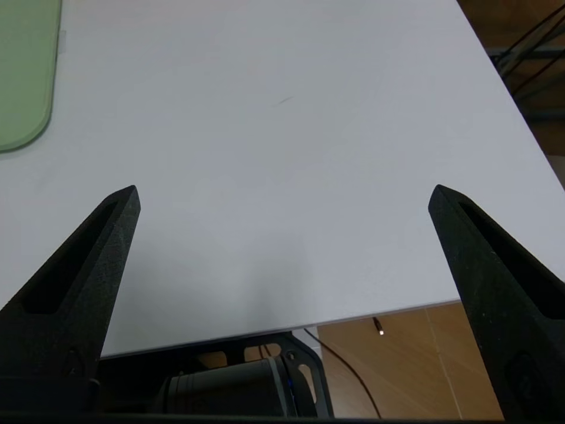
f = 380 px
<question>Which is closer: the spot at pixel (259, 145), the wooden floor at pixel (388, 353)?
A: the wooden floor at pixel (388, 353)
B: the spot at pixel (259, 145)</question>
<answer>B</answer>
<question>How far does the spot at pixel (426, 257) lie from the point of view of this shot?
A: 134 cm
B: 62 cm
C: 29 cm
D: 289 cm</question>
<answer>C</answer>
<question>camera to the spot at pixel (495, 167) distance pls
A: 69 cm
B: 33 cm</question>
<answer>B</answer>
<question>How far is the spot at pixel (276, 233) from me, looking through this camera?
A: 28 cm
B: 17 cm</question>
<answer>A</answer>
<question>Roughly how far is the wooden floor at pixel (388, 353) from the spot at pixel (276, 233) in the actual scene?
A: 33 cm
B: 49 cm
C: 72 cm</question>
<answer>C</answer>
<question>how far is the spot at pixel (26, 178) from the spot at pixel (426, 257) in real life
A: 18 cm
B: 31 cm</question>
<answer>B</answer>
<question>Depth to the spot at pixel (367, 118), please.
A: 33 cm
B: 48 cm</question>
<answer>A</answer>
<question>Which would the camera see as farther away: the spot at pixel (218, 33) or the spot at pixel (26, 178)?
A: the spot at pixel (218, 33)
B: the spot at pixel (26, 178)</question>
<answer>A</answer>
